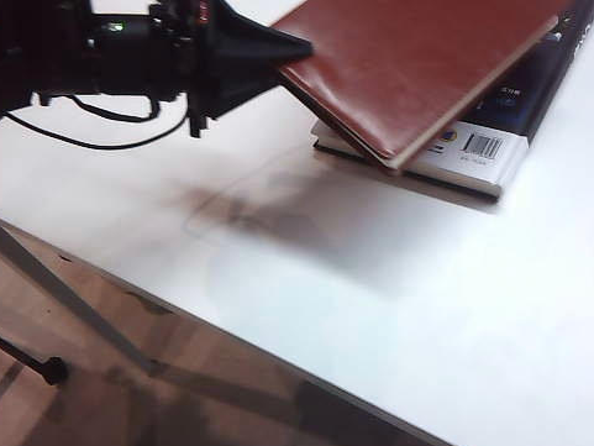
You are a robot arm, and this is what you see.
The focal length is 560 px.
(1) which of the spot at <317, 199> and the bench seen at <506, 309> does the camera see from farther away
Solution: spot at <317, 199>
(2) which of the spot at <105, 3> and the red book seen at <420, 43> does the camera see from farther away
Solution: spot at <105, 3>
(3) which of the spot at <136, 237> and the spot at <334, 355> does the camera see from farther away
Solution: spot at <136, 237>
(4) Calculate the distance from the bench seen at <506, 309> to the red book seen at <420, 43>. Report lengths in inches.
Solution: 8.1
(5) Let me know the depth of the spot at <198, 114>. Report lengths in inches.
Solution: 17.9
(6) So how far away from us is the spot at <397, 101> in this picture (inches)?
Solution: 16.2
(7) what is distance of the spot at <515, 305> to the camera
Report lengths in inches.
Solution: 16.3
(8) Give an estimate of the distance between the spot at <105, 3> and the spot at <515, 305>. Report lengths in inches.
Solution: 26.3
